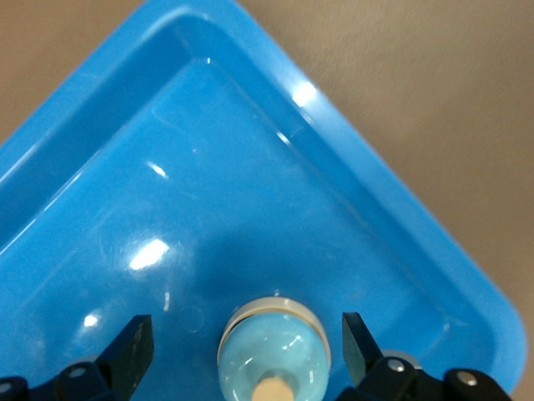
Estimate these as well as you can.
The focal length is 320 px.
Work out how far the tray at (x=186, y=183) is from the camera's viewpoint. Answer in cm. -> 18.8
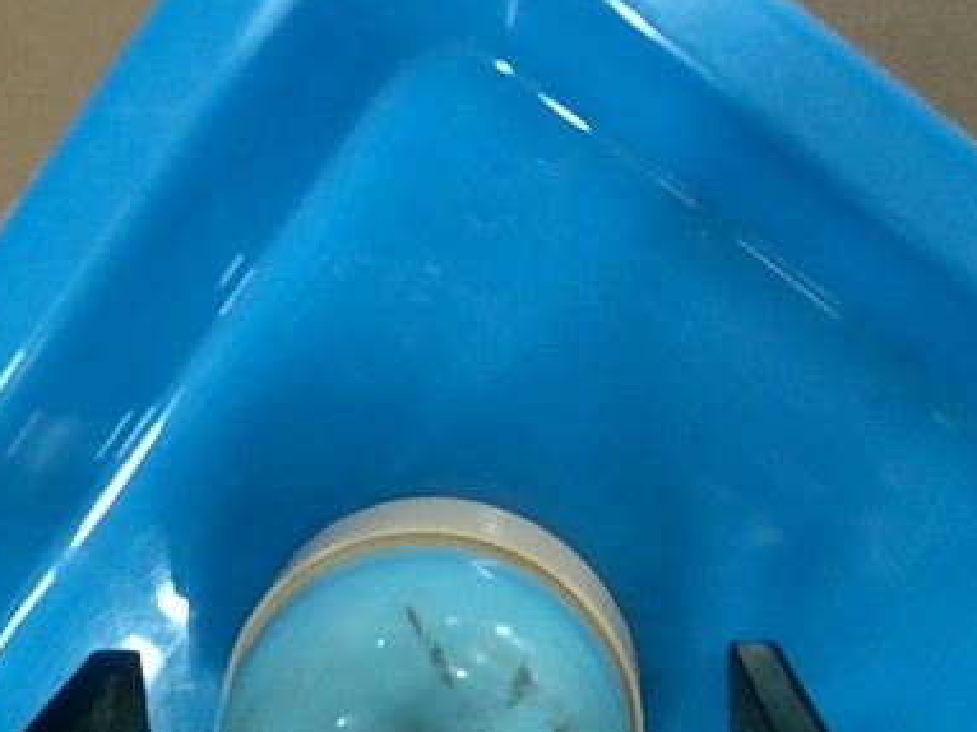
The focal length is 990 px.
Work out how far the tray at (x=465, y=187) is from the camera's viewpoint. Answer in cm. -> 15.3
